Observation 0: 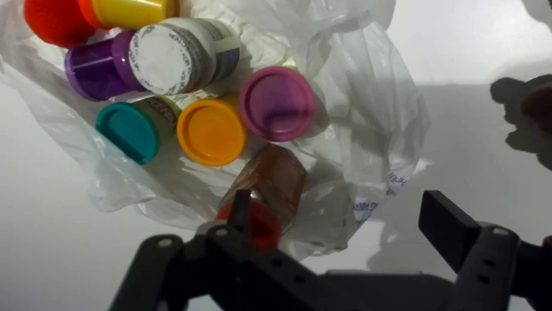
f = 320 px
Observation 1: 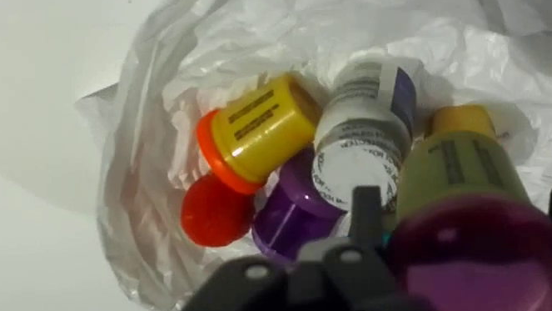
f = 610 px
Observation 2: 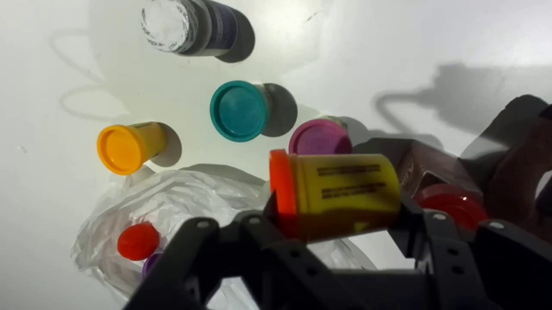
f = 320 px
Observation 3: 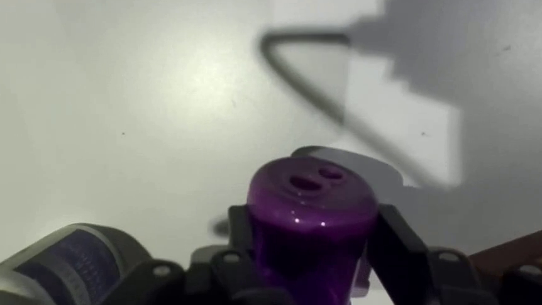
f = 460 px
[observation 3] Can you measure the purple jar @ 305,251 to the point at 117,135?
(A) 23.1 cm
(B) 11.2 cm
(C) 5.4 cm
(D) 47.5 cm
(B)
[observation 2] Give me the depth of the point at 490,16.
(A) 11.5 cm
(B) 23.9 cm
(B)
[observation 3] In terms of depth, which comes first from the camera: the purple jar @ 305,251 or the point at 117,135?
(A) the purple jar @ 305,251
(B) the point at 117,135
(A)
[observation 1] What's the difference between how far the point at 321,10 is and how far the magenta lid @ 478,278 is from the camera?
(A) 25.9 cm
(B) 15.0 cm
(B)
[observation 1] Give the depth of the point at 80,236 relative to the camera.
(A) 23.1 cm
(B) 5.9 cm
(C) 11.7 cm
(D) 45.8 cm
(D)
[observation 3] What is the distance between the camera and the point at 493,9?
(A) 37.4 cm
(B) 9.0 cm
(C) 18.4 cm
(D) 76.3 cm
(C)
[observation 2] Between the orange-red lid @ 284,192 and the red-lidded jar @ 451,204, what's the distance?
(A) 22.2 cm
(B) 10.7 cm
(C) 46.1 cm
(B)
